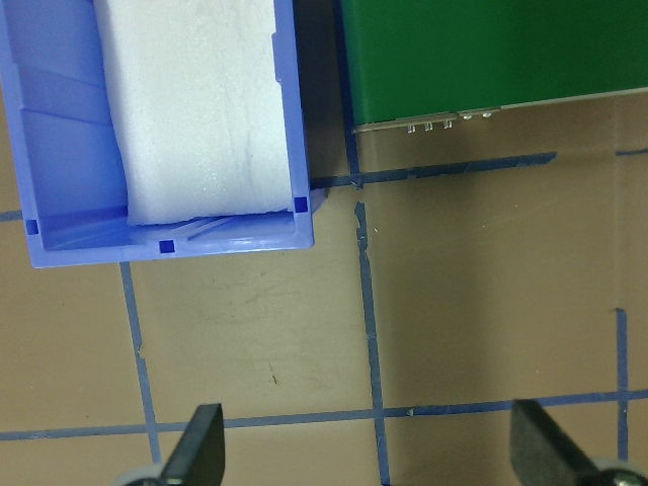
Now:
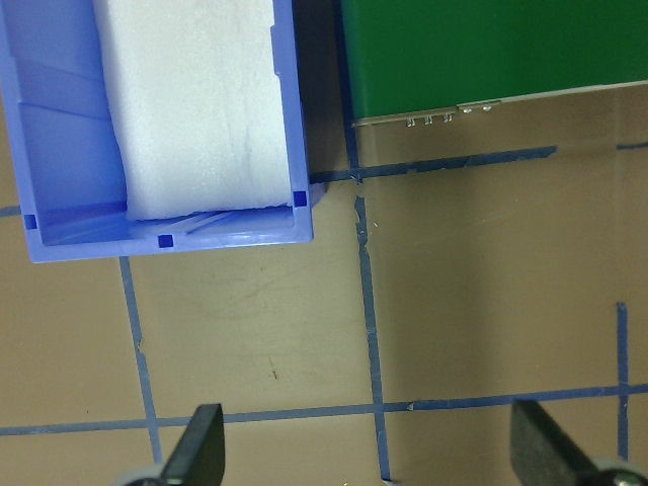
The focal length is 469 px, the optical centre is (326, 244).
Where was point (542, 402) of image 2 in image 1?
[542, 405]
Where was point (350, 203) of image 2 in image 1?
[351, 208]
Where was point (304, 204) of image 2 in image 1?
[305, 209]
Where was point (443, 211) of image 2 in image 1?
[444, 216]
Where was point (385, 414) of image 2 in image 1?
[385, 420]
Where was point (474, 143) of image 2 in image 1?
[474, 149]
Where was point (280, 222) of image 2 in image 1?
[281, 227]
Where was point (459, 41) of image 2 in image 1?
[459, 48]
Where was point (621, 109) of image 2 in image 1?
[620, 116]
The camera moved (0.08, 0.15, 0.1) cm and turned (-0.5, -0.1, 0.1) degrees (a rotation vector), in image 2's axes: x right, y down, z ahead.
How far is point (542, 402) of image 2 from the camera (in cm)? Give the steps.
Match in image 1: (542, 405)
Lens distortion: small
Corrected for the turn = (542, 405) rotated by (0.5, 0.1, -0.1) degrees = (543, 400)
Parallax in y = 400 - 402 = -2 px, too small to triangulate
Depth ≈ 46.9 cm
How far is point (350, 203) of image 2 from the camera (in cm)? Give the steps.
Match in image 1: (351, 208)
Lens distortion: small
Corrected for the turn = (351, 208) rotated by (0.5, 0.1, -0.1) degrees = (352, 204)
Parallax in x = 352 - 350 = 2 px, too small to triangulate
Depth ≈ 44.8 cm
